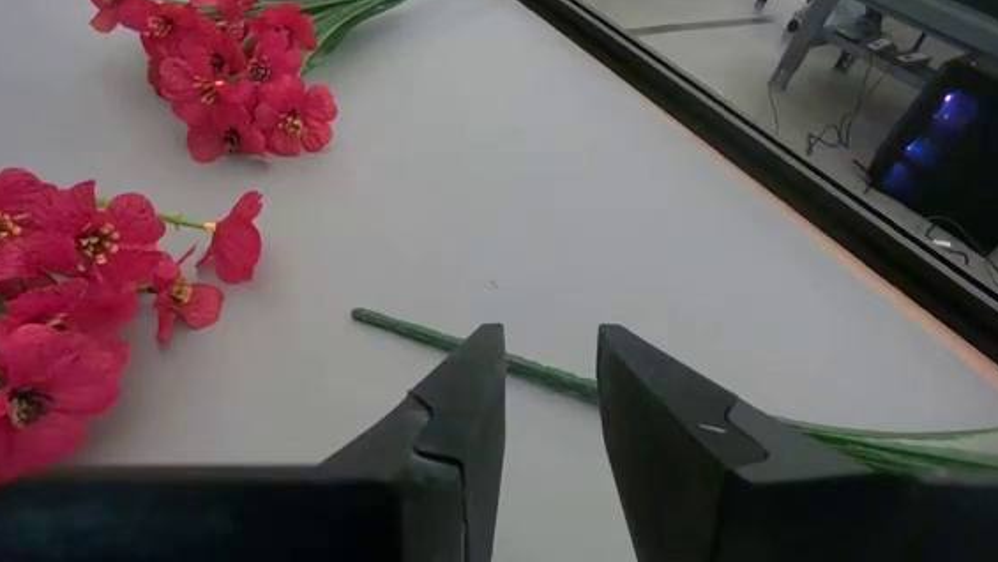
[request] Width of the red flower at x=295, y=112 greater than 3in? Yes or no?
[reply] no
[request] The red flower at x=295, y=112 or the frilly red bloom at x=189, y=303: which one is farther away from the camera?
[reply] the red flower
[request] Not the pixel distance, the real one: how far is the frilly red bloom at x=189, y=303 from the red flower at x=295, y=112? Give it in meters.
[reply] 0.103m
